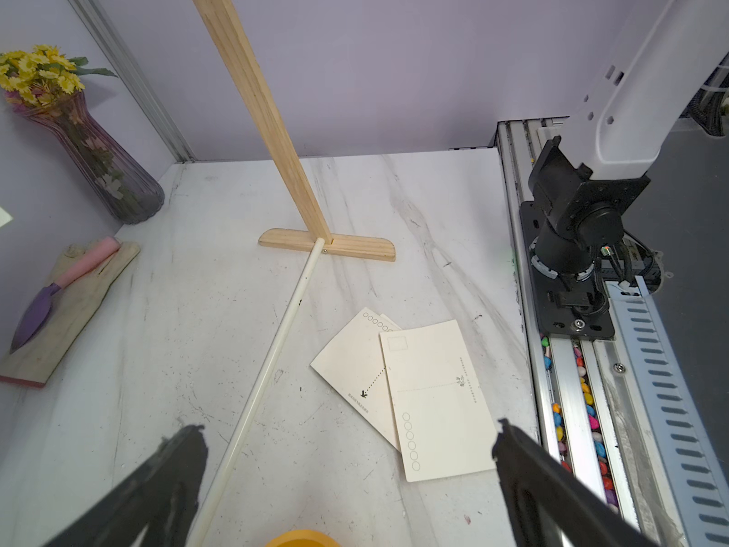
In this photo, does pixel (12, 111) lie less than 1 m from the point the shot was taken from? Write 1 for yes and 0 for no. 1
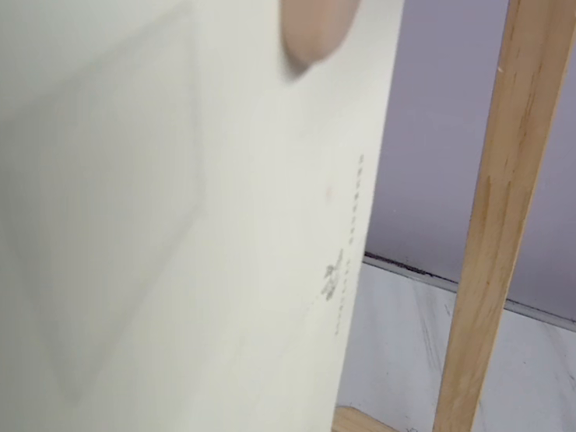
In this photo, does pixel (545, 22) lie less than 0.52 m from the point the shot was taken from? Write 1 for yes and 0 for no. 1
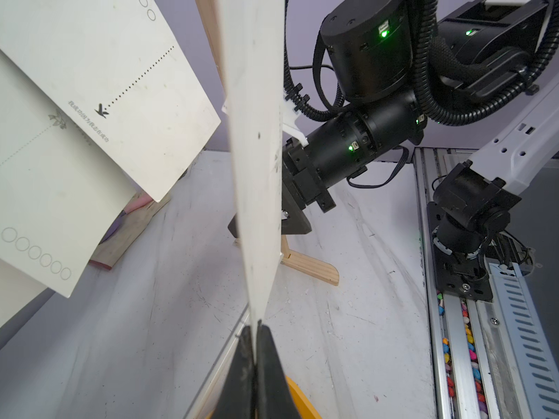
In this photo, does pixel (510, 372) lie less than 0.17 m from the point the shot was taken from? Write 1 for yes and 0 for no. 0
